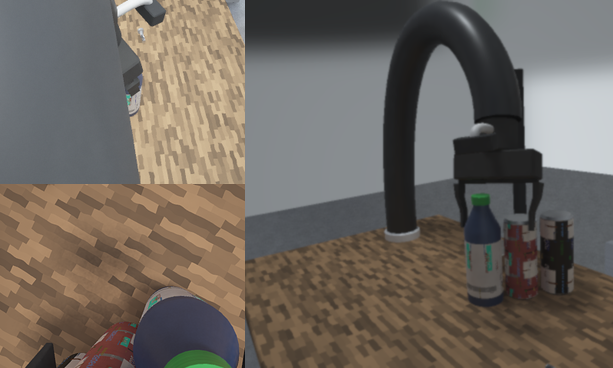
Is the surface at <21, 351> less than 21 cm away from where the picture was taken? Reply YES or NO.
Answer: NO
Compute the depth of the surface at <242, 222> in camera coordinates. [cm] No need to be exact. Number only.
Answer: 23
Taking 10 cm as the threshold, is the surface at <149, 290> beyond it from the camera? Reply YES or NO.
Answer: YES
What is the depth value of the surface at <131, 260>, in cm? No need to be exact. Number only.
Answer: 25
In this picture, how far from the camera is the surface at <92, 261>, in cm? No need to be exact. Number only.
Answer: 26
